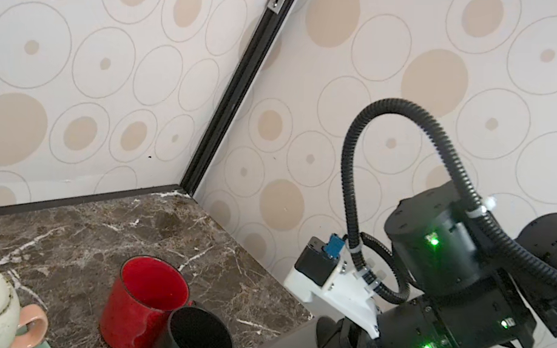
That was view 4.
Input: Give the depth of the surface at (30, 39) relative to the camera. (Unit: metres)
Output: Approx. 0.496 metres
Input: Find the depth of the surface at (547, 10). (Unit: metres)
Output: Approx. 0.666 metres
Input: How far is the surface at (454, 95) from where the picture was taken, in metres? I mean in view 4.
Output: Approx. 0.723 metres
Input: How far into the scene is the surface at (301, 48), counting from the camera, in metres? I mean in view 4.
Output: Approx. 0.832 metres
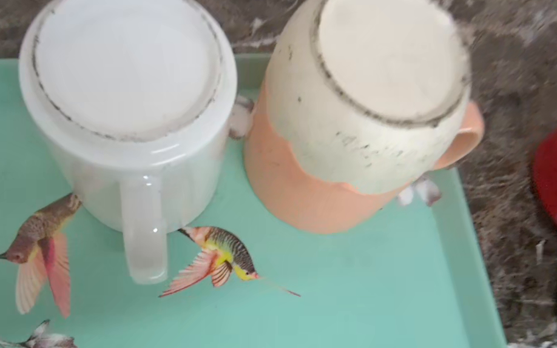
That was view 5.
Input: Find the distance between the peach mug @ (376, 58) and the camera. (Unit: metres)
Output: Approx. 0.169 metres
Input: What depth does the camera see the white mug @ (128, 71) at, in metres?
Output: Approx. 0.156 metres
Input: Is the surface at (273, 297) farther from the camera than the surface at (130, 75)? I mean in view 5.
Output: Yes
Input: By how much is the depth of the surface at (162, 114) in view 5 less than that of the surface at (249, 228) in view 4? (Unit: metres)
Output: 0.753 metres
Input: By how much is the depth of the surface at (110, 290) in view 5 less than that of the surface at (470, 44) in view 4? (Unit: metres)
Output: 0.511 metres
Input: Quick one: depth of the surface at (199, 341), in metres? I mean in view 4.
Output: Approx. 0.459 metres
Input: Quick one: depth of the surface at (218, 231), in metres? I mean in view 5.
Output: Approx. 0.223 metres
